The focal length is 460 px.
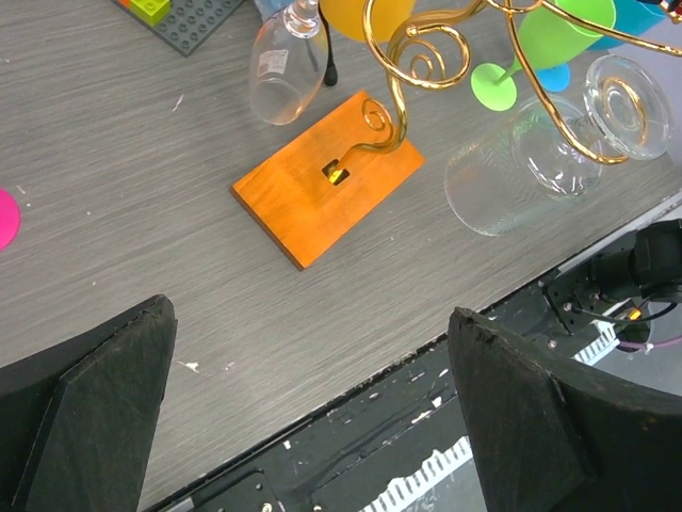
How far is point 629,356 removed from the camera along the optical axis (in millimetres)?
628

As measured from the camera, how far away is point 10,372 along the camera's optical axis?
0.276ft

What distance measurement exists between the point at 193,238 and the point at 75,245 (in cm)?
11.5

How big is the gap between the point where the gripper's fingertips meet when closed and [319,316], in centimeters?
36.4

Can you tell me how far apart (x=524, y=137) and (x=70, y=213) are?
42.5 centimetres

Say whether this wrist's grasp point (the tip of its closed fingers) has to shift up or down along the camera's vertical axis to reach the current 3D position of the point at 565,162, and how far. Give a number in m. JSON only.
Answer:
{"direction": "up", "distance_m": 0.067}

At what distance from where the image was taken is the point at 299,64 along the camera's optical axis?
332mm

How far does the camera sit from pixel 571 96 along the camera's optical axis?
71.1cm

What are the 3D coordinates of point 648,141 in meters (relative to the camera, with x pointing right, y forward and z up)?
(0.150, 0.228, 0.056)

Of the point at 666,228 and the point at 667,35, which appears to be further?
the point at 667,35

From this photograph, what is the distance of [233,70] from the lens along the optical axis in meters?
0.55

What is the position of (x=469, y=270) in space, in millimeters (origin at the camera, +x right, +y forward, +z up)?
(160, 583, -18)

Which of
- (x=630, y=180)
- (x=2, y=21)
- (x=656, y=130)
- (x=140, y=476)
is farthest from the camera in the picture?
(x=630, y=180)

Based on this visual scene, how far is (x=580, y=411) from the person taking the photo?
0.243 ft

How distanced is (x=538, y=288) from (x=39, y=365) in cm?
60.9

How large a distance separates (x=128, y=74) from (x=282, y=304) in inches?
12.27

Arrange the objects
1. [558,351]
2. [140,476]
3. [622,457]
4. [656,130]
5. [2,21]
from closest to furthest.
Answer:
1. [622,457]
2. [140,476]
3. [656,130]
4. [2,21]
5. [558,351]

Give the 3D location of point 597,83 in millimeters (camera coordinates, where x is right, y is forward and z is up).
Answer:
(124, 227, 84)

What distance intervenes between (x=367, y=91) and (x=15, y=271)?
0.45m

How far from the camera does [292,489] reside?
0.46 metres

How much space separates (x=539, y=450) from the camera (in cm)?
8.7

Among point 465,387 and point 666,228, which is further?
point 666,228

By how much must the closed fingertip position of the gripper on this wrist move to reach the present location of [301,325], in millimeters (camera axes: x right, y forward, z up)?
(-35, 352, -57)

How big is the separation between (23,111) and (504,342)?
540 millimetres

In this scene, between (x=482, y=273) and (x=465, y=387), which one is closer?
(x=465, y=387)

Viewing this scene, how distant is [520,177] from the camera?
0.868 ft

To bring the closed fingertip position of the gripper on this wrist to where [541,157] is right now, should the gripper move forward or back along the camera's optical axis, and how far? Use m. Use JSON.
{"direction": "forward", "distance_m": 0.100}
